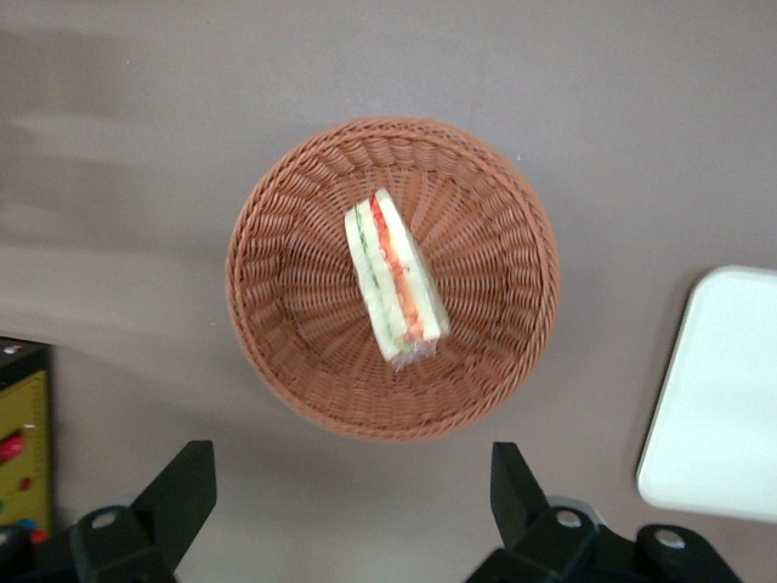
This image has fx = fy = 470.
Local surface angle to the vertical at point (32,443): 3°
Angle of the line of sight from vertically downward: 14°
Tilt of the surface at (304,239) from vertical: 87°
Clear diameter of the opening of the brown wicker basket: 273 mm
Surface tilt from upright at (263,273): 30°
